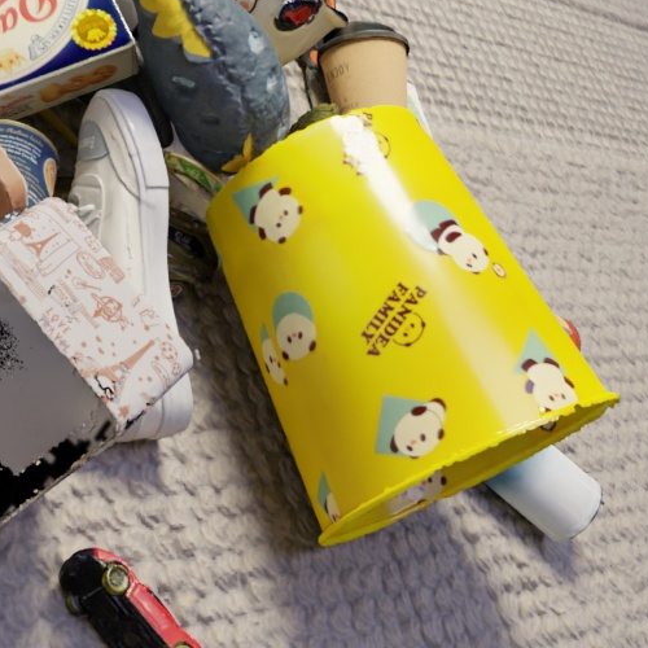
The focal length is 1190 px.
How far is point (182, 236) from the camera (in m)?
0.878
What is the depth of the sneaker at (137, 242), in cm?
80.7
